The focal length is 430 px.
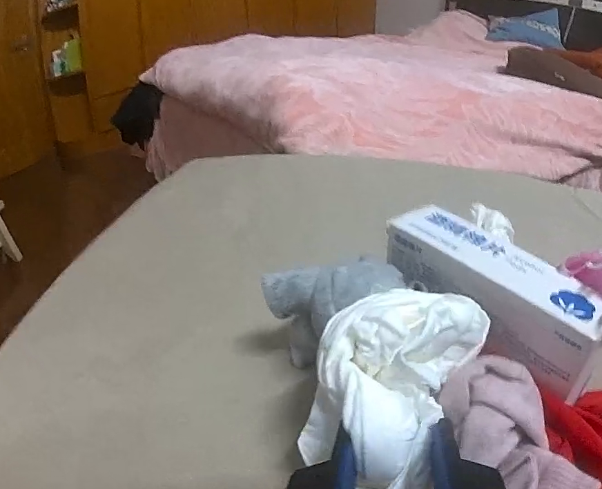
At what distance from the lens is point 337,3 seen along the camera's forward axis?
2994 mm

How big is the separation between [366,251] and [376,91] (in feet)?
1.31

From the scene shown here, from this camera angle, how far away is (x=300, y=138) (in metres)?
0.54

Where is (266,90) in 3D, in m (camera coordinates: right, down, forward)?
(-0.062, -0.240, 0.632)

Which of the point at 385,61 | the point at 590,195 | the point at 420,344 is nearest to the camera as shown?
the point at 420,344

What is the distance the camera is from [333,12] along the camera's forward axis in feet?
9.89

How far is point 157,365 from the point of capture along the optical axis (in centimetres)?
20.0

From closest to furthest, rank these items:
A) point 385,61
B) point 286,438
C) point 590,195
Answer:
point 286,438, point 590,195, point 385,61

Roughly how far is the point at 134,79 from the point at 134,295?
2775mm

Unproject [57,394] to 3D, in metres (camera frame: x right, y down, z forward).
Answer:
(-0.134, 0.070, 0.189)

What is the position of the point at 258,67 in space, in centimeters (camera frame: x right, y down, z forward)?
(-8.8, -31.9, 71.6)

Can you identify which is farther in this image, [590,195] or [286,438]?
[590,195]

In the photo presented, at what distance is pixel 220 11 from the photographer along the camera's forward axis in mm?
2614

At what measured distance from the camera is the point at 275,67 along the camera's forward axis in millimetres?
669

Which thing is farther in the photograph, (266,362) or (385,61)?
(385,61)

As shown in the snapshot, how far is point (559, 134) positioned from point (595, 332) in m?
0.68

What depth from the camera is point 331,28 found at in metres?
3.08

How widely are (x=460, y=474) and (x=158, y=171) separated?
1.57 metres

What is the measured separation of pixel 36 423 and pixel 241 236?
18.2 centimetres

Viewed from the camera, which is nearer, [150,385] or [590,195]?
[150,385]

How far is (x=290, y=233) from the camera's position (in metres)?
0.29

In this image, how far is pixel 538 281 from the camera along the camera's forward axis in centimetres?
13.9

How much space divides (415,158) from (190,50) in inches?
48.95
